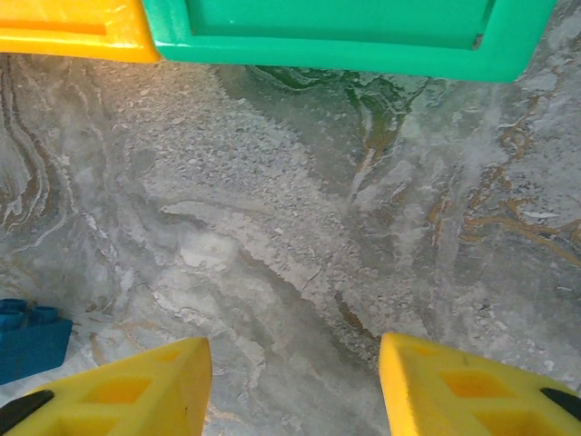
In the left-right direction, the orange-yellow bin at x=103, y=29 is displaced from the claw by 2.7 in left.
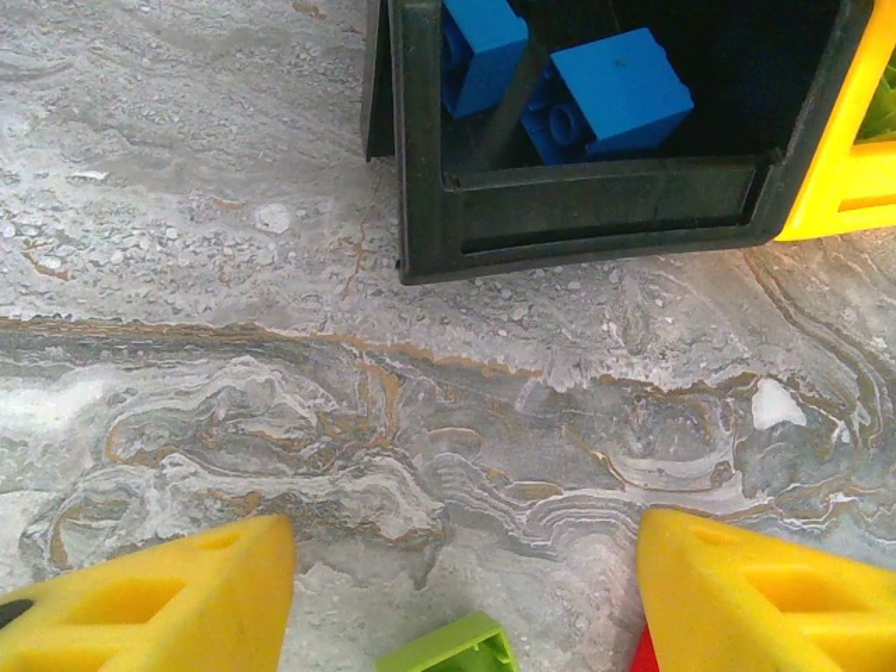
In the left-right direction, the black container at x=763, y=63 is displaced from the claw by 3.4 in right.
